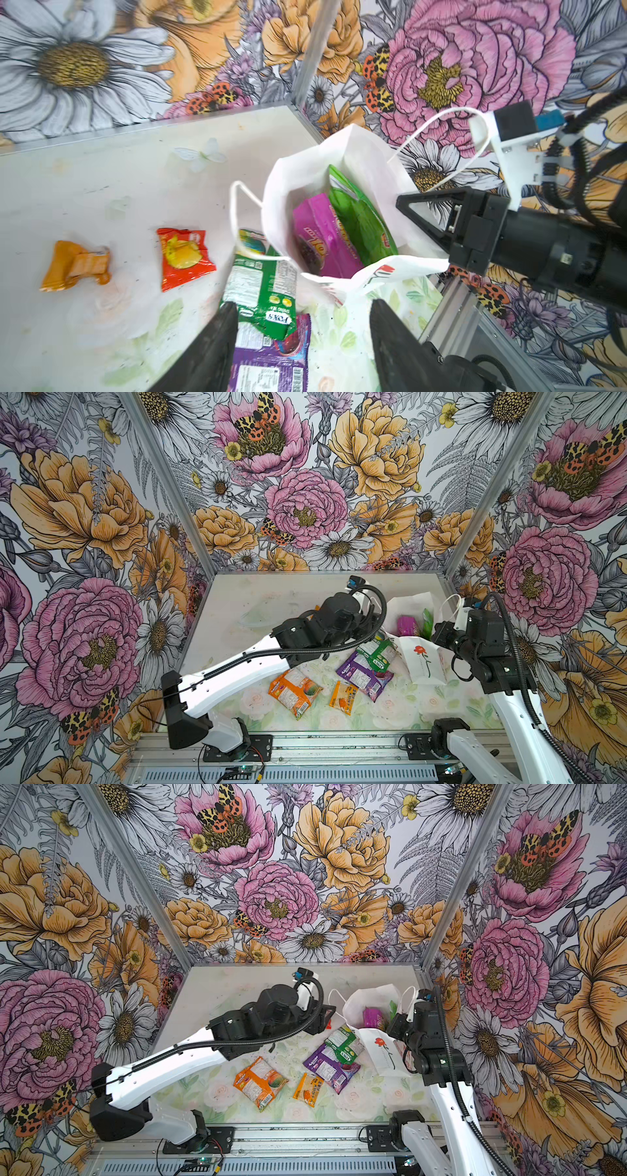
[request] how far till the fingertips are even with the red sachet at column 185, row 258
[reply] 22.7 cm ahead.
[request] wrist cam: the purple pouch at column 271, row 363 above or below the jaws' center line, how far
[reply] Estimate: 28.1 cm down.
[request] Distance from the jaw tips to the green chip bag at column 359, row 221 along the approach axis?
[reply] Approx. 23.3 cm.
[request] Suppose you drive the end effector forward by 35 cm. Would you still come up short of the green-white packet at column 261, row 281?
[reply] No.
